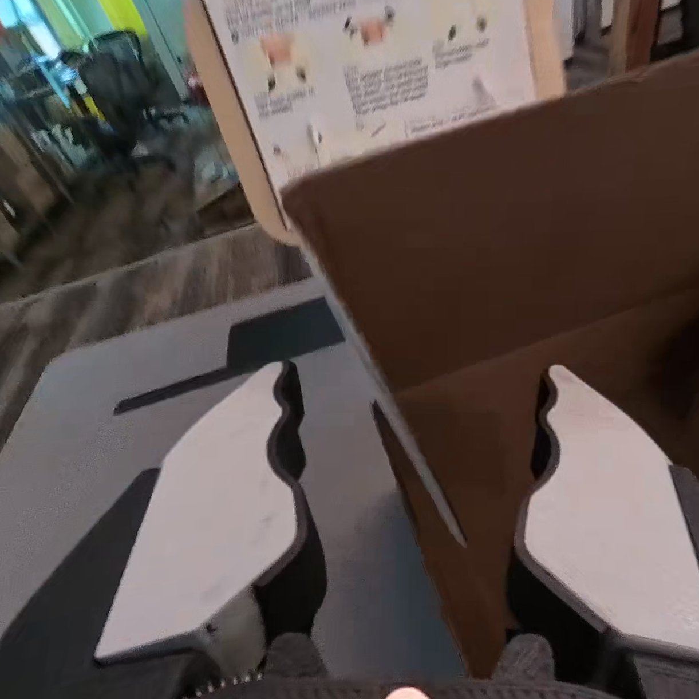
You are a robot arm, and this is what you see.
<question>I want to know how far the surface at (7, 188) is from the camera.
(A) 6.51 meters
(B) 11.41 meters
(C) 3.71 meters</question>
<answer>C</answer>
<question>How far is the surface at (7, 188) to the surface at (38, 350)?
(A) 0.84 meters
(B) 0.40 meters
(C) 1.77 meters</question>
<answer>C</answer>
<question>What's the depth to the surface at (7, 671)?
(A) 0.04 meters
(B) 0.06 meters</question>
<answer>B</answer>
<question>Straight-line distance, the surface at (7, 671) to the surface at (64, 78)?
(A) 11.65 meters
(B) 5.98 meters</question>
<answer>B</answer>
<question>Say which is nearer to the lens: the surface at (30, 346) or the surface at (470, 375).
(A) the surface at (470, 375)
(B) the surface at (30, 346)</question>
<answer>A</answer>
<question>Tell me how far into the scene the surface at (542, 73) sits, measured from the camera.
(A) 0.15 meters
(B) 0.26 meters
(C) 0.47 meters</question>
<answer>C</answer>
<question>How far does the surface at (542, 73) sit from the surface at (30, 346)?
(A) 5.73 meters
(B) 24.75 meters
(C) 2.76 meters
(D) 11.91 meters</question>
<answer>C</answer>
